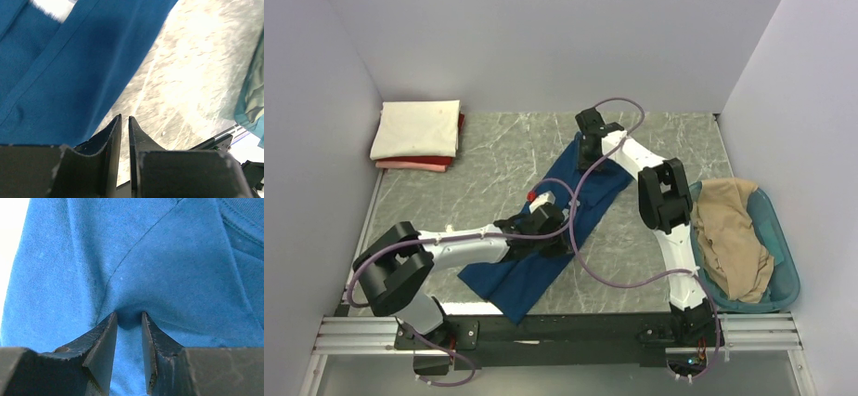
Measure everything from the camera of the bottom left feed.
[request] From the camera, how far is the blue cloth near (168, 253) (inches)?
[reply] Roughly 4.7 inches
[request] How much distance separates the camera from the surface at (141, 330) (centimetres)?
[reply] Roughly 15.3 centimetres
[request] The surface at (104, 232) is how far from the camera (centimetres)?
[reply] Roughly 11.8 centimetres
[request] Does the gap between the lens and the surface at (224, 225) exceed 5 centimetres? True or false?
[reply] True
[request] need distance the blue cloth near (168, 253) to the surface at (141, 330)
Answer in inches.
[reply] Roughly 2.7 inches
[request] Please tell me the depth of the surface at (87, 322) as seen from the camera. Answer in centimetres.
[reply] Roughly 15.2 centimetres
